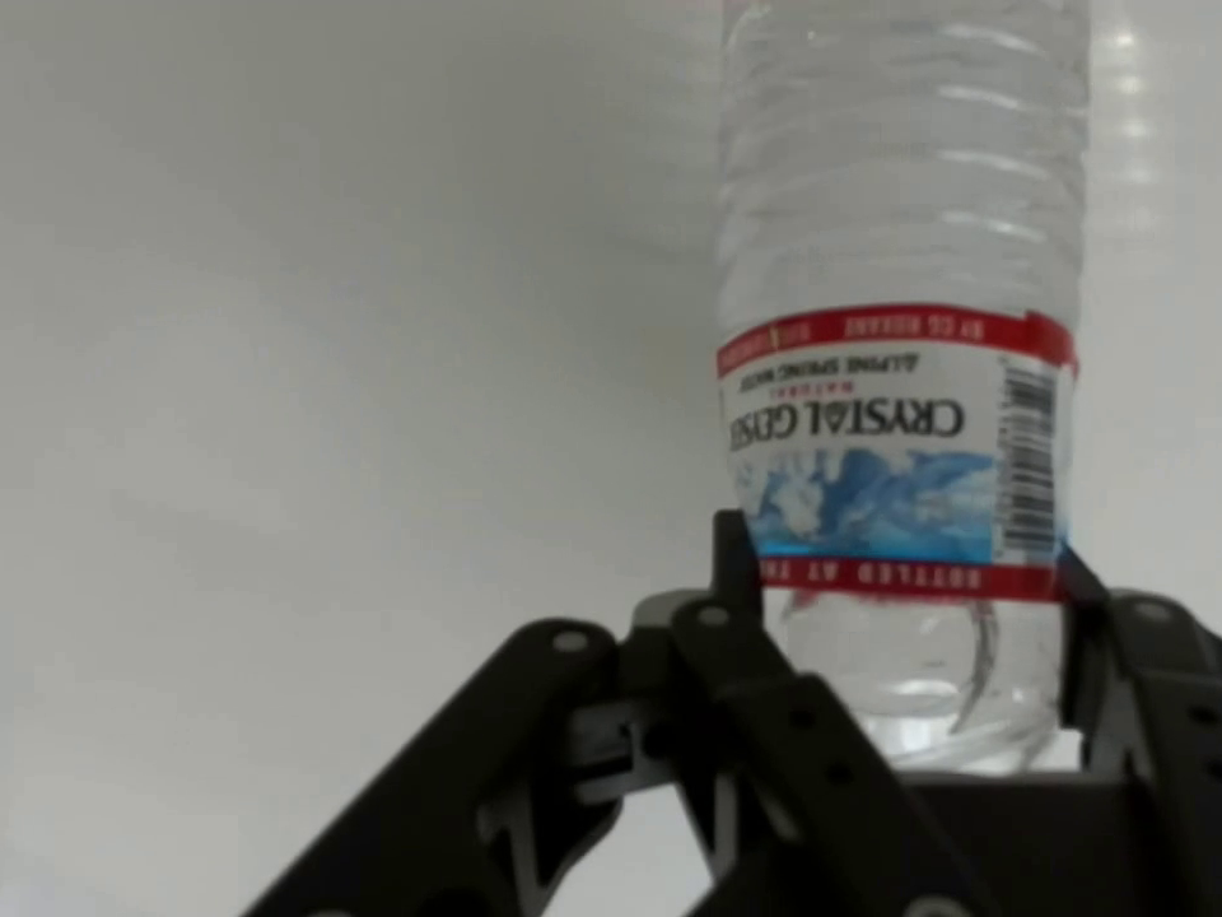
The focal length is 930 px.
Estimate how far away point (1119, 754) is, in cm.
10.6
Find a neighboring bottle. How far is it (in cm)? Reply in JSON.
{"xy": [901, 150], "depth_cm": 13.8}
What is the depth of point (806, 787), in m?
0.086
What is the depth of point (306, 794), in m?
0.246
